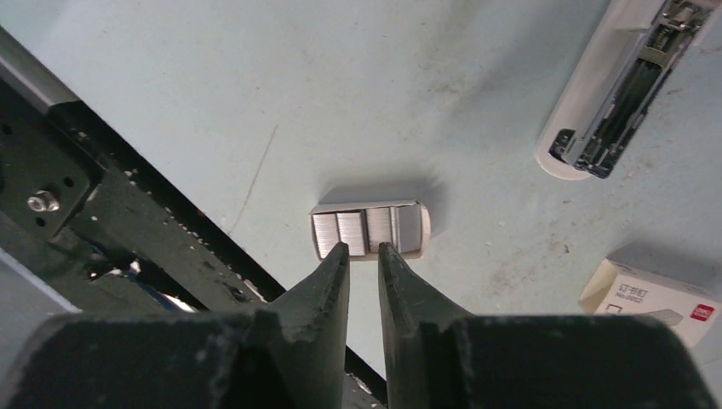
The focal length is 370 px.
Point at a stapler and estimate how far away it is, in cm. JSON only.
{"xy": [615, 85], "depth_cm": 13.4}
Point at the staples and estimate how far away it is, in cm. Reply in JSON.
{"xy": [381, 227], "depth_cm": 18.6}
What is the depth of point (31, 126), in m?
0.20
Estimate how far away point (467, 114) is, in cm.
17.2
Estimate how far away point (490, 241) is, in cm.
19.7
